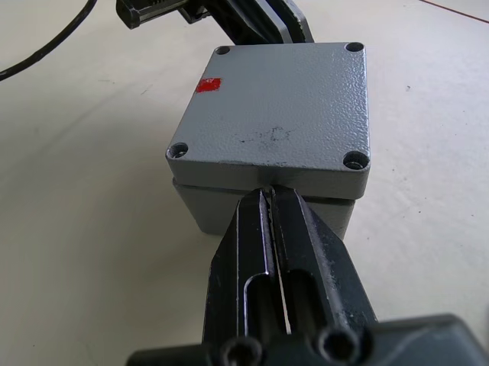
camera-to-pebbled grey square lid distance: 11.0 centimeters
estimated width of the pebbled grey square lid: 6.8 centimeters
